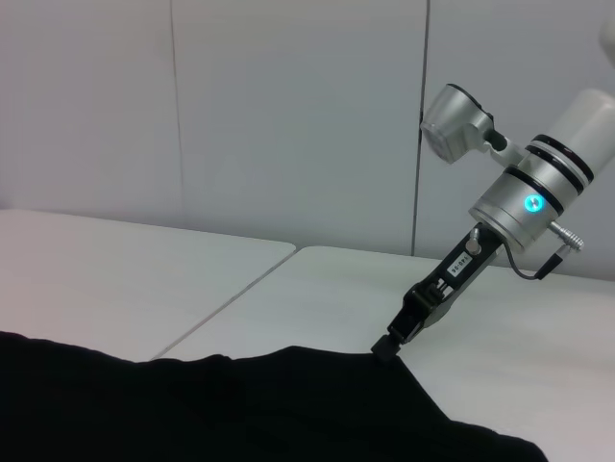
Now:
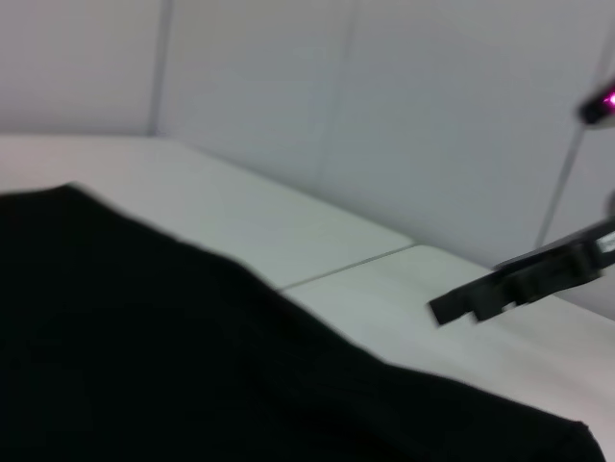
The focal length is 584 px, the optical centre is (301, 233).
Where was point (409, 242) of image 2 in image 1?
[292, 248]
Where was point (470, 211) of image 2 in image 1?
[340, 199]
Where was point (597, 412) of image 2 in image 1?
[511, 380]
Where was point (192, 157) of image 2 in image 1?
[36, 226]
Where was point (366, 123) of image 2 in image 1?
[210, 140]
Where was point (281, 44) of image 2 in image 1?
[94, 81]
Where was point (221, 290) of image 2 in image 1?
[79, 389]
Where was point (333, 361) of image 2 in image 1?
[222, 435]
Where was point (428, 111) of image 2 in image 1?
[267, 111]
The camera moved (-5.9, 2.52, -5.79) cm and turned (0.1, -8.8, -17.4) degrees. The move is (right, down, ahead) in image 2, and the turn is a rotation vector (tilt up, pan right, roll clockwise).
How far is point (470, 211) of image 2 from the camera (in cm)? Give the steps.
Match in image 1: (340, 199)
Lens distortion: small
Corrected for the turn = (340, 199) rotated by (-0.1, 8.8, 17.4) degrees = (439, 227)
Disparity in x = 439 - 470 = -31 px
Pixels from centre = 439 - 301 = 138 px
Depth = (focal length * move right - pixels from centre * move ahead) / disparity = (584 * (-5.9) - 138 * (-5.79)) / (-31) = (-3445.6 - (-799.02)) / (-31) = -2646.58 / (-31) = 85.4 cm
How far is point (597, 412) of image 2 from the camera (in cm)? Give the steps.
Match in image 1: (511, 380)
Lens distortion: small
Corrected for the turn = (511, 380) rotated by (-0.1, 8.8, 17.4) degrees = (559, 464)
Disparity in y = 464 - 412 = 52 px
Pixels from centre = 464 - 233 = 231 px
Depth = (focal length * move down - pixels from centre * move ahead) / disparity = (584 * 2.52 - 231 * (-5.79)) / 52 = (1471.68 - (-1337.49)) / 52 = 2809.17 / 52 = 54.0 cm
